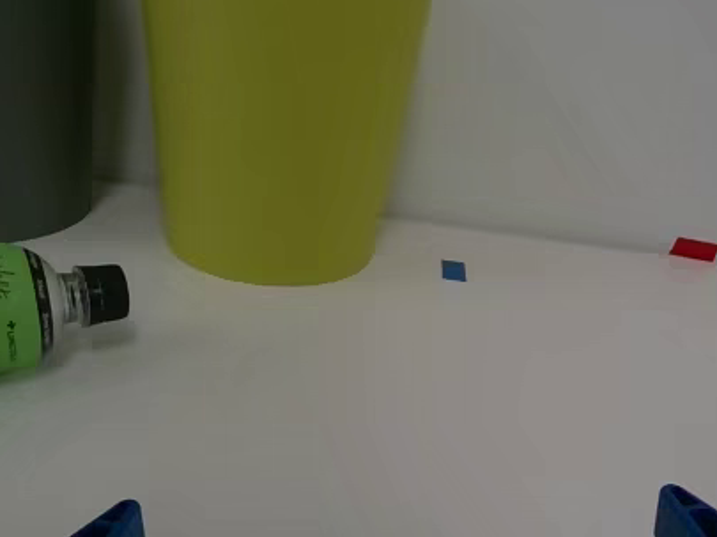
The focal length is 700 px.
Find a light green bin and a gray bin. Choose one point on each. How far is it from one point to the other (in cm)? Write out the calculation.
Light green bin: at (278, 80), depth ≈ 40.6 cm
Gray bin: at (32, 62), depth ≈ 43.7 cm
Difference in the image plane ≈ 16.4 cm
Depth difference = 43.7 - 40.6 = 3.1 cm
Straight-line distance = √(difference in the image plane² + depth difference²) = √(16.4² + 3.1²) = 16.7 cm
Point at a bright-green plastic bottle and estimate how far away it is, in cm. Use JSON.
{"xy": [32, 305], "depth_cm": 32.5}
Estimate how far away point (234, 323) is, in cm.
43.0
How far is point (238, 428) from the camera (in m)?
0.34
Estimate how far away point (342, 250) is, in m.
0.49
